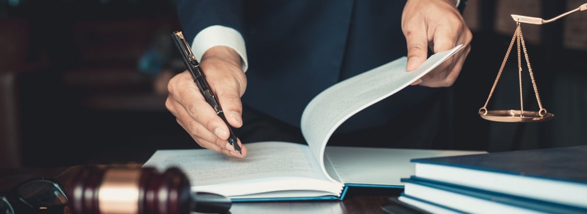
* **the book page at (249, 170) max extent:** 9.8in
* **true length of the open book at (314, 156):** 16.8in
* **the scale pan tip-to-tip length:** 3.6in
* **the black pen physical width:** 0.5in
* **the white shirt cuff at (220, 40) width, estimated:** 3.1in
